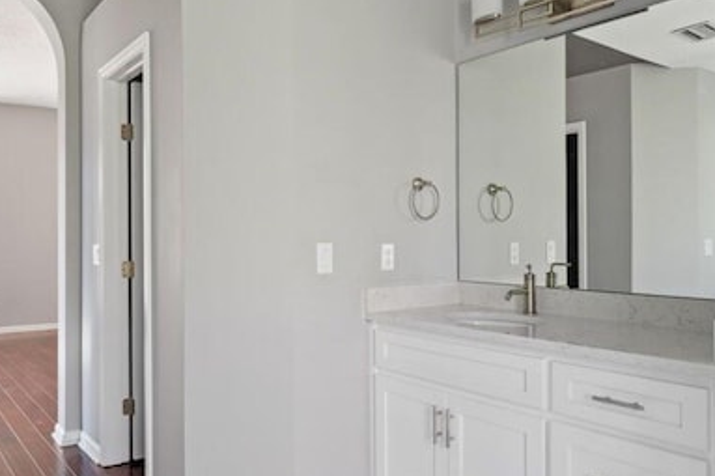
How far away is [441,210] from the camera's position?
112 inches

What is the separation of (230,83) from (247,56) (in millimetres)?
119

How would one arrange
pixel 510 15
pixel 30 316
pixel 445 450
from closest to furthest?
pixel 445 450 < pixel 510 15 < pixel 30 316

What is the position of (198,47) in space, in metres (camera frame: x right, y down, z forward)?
(-0.62, -0.74, 2.35)

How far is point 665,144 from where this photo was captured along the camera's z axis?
7.42 ft

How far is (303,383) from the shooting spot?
2.34 m

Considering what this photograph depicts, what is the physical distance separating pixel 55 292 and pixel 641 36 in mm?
7384

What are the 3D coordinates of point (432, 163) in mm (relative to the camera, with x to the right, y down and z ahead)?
(334, -339, 2808)

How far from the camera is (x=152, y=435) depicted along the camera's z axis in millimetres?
2611

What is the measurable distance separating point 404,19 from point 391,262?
107cm

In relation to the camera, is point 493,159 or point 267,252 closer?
point 267,252

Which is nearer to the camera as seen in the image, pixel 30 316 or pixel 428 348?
pixel 428 348

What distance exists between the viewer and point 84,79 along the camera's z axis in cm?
345

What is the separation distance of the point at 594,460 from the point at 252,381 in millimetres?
1210

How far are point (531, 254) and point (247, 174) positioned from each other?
4.09ft

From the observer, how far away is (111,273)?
3.21 meters

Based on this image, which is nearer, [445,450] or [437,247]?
[445,450]

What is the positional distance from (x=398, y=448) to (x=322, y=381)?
0.40m

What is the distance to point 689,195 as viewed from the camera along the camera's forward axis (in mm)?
2183

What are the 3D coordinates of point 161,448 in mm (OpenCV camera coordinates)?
(-839, 900, 2549)

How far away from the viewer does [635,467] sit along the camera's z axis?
1.71 metres

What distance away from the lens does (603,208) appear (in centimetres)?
245

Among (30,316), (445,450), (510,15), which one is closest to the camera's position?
(445,450)
